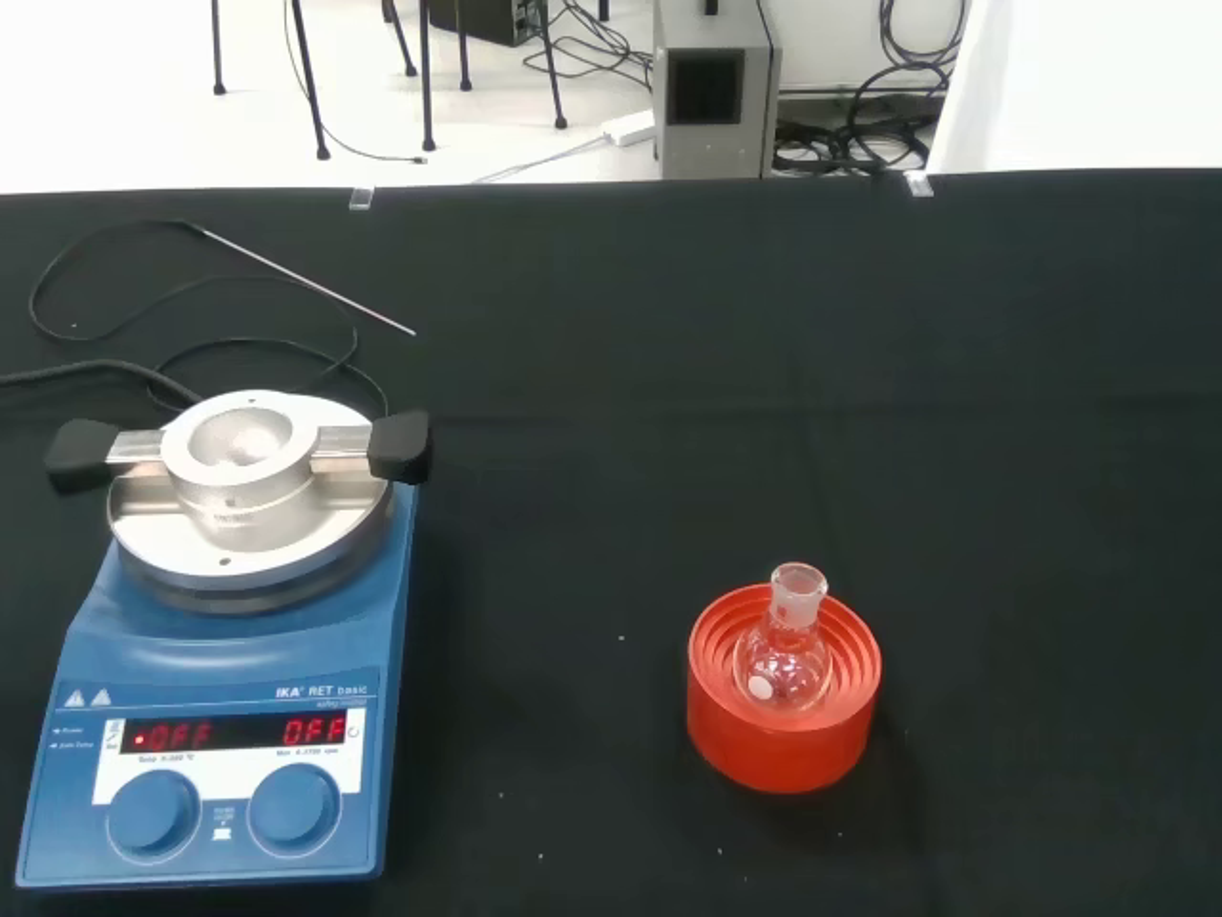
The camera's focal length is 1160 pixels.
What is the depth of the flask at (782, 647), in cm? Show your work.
Actual size ≈ 7.2 cm
Opposite edges: (782, 564), (782, 711)
Apparent size = 711 - 564 = 147 px
Depth = focal length × actual size / apparent size = 1160 × 7.2 / 147 = 56.8 cm
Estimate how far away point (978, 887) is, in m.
0.539
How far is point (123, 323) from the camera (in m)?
0.888
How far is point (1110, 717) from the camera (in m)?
0.611
